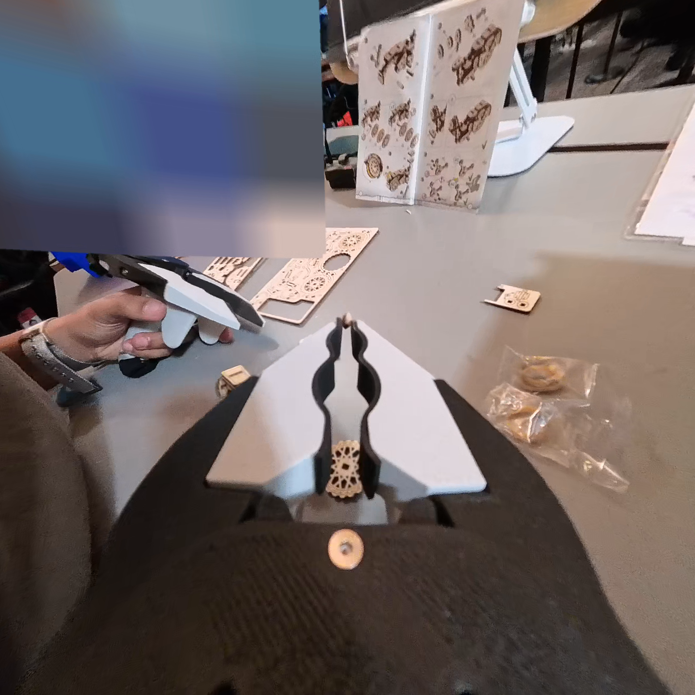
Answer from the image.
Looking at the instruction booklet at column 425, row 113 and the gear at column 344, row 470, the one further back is the instruction booklet.
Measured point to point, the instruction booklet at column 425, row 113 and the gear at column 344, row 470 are 366 millimetres apart.
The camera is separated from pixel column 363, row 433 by 76 millimetres.
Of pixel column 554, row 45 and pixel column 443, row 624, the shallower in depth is pixel column 443, row 624.
